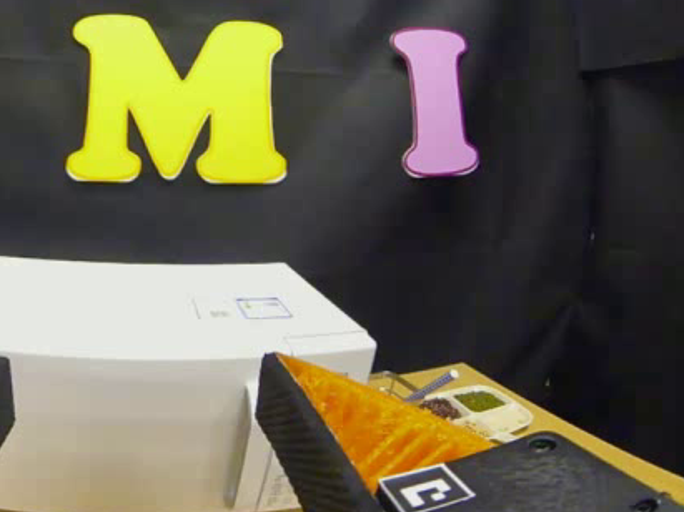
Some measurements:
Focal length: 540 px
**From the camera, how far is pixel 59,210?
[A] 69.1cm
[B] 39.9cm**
A

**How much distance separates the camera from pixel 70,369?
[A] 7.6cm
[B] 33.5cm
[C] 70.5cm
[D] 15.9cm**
B

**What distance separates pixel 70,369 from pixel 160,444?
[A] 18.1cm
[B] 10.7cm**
B

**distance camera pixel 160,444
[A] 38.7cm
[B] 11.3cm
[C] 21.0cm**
A

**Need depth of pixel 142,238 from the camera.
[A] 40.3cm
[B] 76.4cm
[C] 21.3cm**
B

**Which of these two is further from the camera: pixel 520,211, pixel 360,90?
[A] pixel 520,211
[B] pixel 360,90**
A

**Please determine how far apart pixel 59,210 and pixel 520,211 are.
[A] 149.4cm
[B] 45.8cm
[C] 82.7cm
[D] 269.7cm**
C

